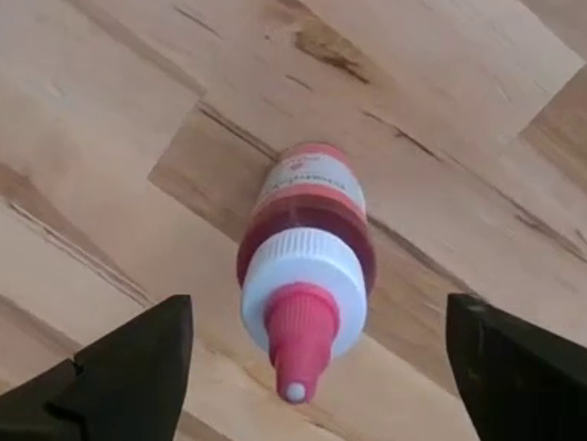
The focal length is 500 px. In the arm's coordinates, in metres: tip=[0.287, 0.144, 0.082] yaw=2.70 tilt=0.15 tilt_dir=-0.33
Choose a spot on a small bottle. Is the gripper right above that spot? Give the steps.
Small bottle: at (305, 258)
Where the gripper would land: (324, 312)
Gap right in the image ≈ -0.004 m
Gap up in the image ≈ 0.013 m
Image right, in the arm's axes = (cos(yaw), sin(yaw)) = (cos(2.70), sin(2.70)) = (-0.904, 0.427)
Image up, in the arm's axes = (-sin(yaw), cos(yaw)) = (-0.427, -0.904)
Move = gap right × image right + gap up × image up = -0.004 × (-0.904, 0.427) + 0.013 × (-0.427, -0.904) = (-0.002, -0.013) m
Target = tip + move = (0.287, 0.144) + (-0.002, -0.013) = (0.285, 0.131) m
Length of the move = √((-0.002)² + (-0.013)²) = 0.013 m
Lined up (within 0.02 m)? 0.013 < 0.02, so yes
